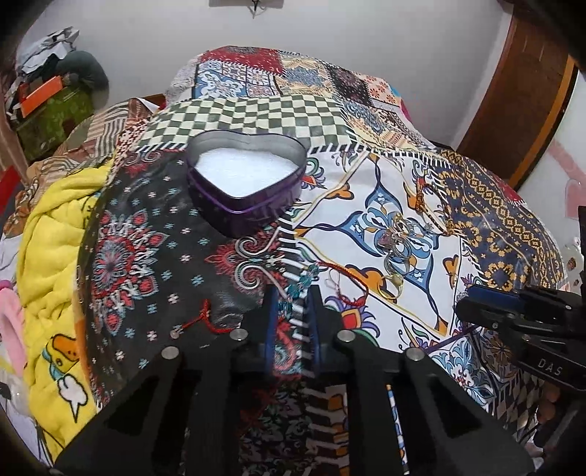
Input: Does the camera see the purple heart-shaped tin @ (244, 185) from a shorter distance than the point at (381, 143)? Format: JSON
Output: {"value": true}
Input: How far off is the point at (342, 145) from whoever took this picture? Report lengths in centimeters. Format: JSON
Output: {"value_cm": 22.1}
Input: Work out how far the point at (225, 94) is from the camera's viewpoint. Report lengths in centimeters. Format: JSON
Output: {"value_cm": 38.7}
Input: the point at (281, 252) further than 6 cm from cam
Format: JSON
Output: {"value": true}
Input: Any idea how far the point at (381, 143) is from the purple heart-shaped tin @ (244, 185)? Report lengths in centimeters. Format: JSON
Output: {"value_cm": 18.9}
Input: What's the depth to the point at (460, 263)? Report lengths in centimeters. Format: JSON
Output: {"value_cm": 17.3}
